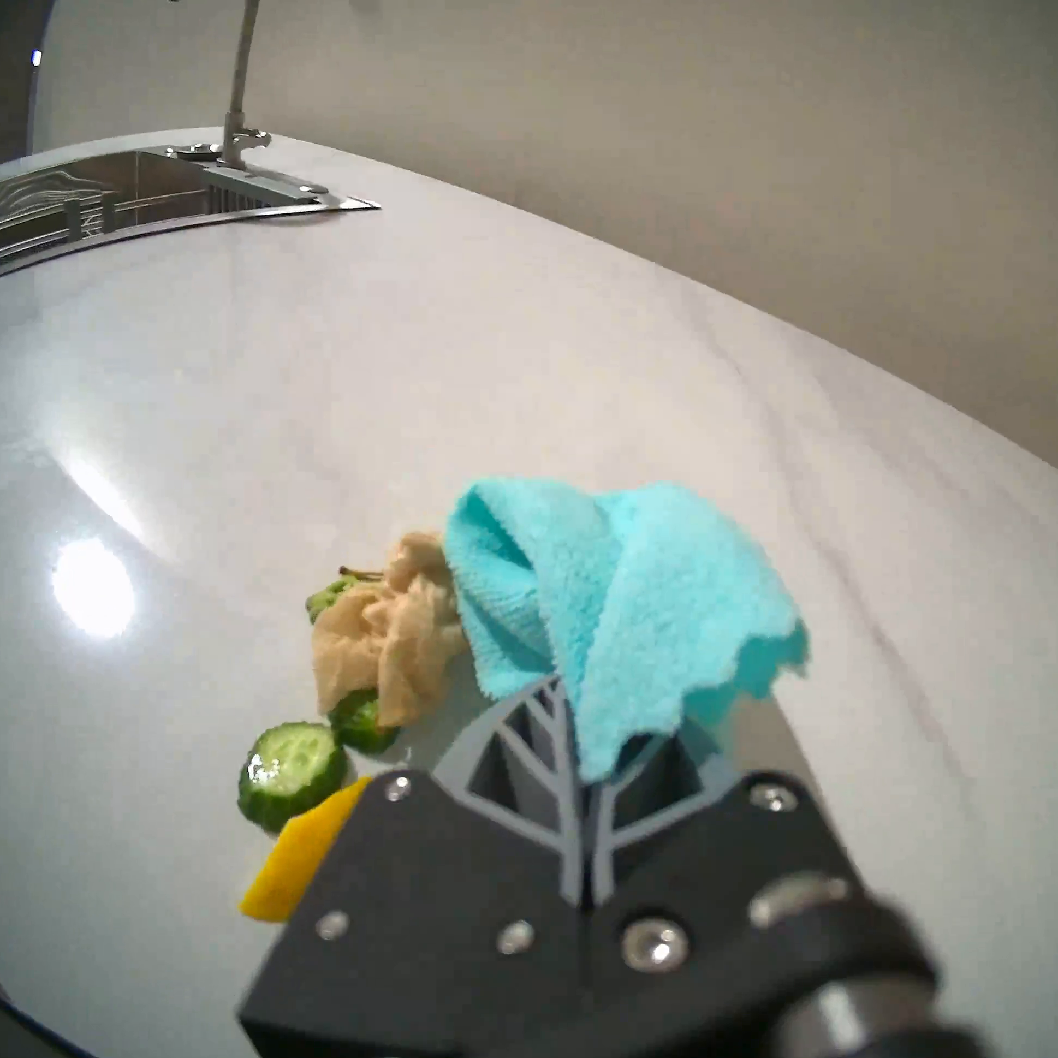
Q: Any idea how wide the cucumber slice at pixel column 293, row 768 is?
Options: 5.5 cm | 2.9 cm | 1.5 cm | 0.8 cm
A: 2.9 cm
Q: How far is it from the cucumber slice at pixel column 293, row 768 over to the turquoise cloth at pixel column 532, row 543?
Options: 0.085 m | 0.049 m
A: 0.085 m
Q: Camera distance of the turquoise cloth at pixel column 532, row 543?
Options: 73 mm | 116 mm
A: 116 mm
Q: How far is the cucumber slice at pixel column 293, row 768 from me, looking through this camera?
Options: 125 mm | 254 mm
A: 125 mm
